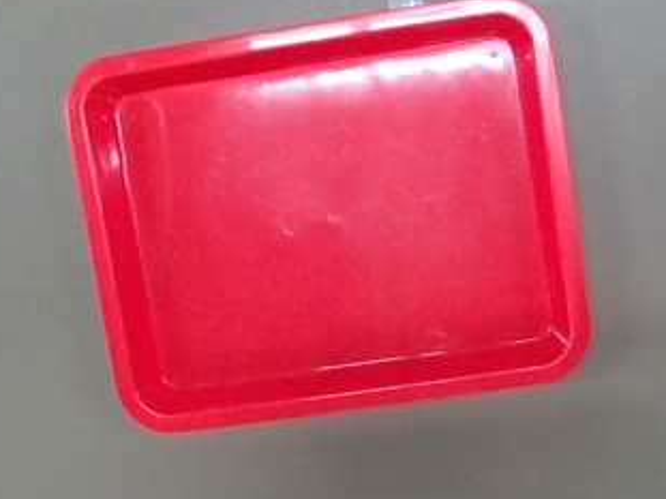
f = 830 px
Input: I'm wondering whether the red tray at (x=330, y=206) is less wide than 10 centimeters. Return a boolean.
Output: False
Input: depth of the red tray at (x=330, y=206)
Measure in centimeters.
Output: Close to 59.1 centimeters.
